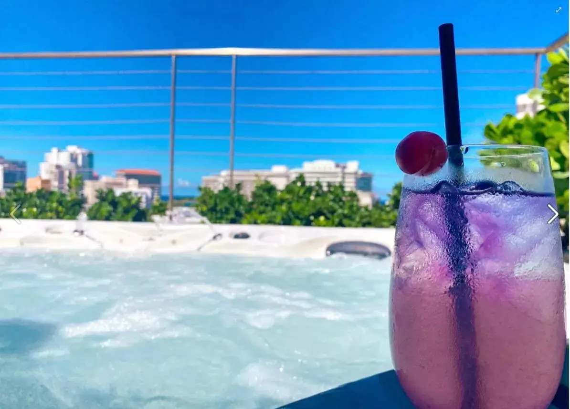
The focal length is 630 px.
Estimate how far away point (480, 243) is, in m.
1.47
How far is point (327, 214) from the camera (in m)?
3.67
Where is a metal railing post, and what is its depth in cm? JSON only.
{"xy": [173, 135], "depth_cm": 393.9}
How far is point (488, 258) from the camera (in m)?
1.46
